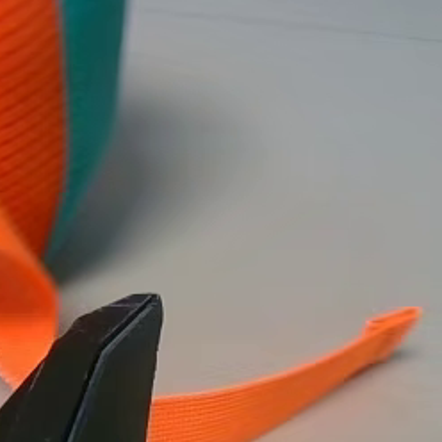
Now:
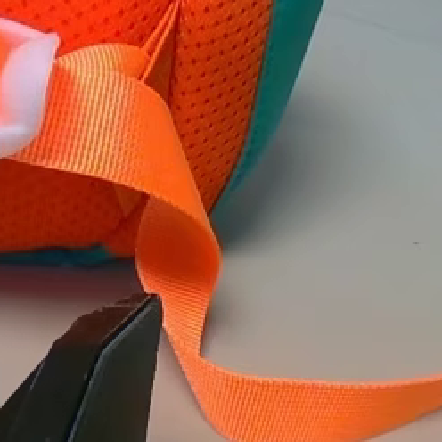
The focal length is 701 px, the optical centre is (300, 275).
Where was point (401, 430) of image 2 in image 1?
[289, 428]
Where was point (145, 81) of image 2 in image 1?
out of view
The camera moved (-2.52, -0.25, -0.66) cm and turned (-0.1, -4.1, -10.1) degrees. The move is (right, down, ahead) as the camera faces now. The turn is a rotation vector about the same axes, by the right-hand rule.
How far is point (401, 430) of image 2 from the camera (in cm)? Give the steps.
Same point in image 1: (289, 428)
Lens distortion: small
Without the rotation = (289, 428) rotated by (0.1, 4.1, 10.1) degrees = (312, 427)
Disparity in x = 312 − 401 = -89 px
Pixels from centre = 312 − 300 = 12 px
Depth = (focal length × move right − pixels from centre × move ahead) / disparity = (701 × (-2.52) − 12 × (-0.66)) / (-89) = (-1766.52 − (-7.92)) / (-89) = -1758.6 / (-89) = 19.8 cm
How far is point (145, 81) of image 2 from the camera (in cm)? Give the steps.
Same point in image 1: out of view, so can't triangulate
Depth ≈ 16.1 cm
